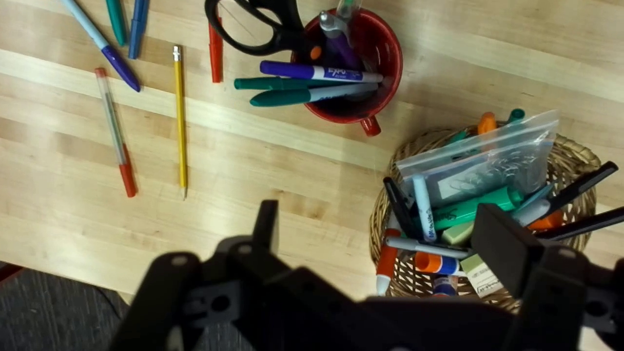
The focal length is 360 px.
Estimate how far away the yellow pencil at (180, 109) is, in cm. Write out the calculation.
True size: about 17.3 cm
Edges: (177, 45), (185, 197)
Size in the image = sqrt((185 - 177)^2 + (197 - 45)^2) = 152 px
Distance from the camera = focal length * true size / size in the image = 360 * 17.3 / 152 = 41.0 cm
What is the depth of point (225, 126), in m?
0.397
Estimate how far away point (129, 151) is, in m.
0.417
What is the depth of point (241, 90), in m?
0.383
